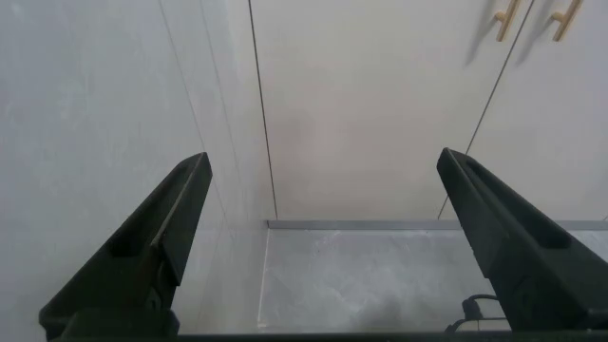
1. Is the gap between the camera and the spot at [522, 23] smaller than 0.22 m? Return JSON.
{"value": false}
2. Which one is less deep in the scene, the spot at [95, 29] or the spot at [329, 187]? Return JSON.
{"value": "spot at [95, 29]"}
3. depth from camera for the spot at [587, 140]
(in metres) Return JSON.
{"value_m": 0.632}
4. Could you check which is nearer to the camera, the spot at [36, 258] or the spot at [404, 321]? Return JSON.
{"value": "spot at [36, 258]"}
5. In this image, is the spot at [431, 278] over 1 m away from the camera? Return JSON.
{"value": false}
6. The spot at [587, 140] to the spot at [95, 29], how far? (in metres) Return JSON.
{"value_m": 0.844}
7. Compute the norm of the vector from the spot at [404, 321] to the spot at [329, 187]. (in metres) Return JSON.
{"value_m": 0.349}
8. Distance of the spot at [522, 23] relative to the spot at [431, 278]? (in metres) Return JSON.
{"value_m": 0.573}
